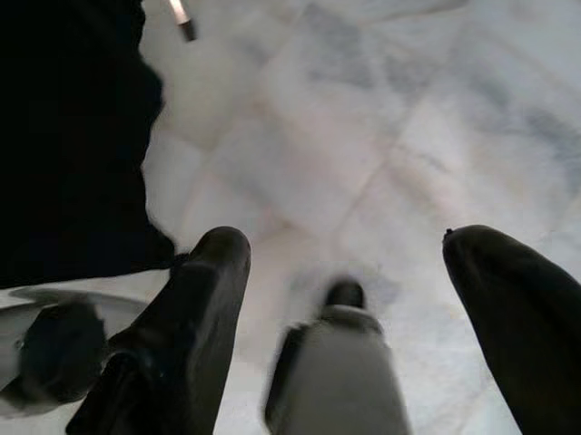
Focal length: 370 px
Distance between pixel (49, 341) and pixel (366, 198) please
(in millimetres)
476
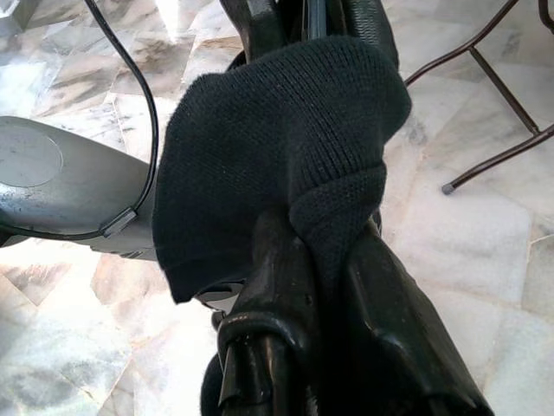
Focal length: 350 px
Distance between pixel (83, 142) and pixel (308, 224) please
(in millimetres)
264
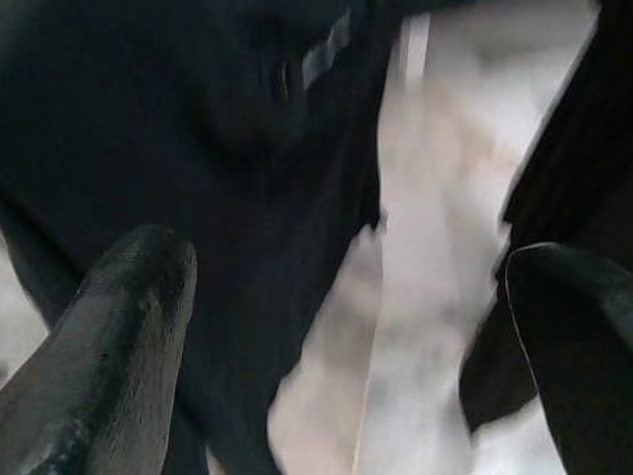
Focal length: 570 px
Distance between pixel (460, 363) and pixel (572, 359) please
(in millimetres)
777
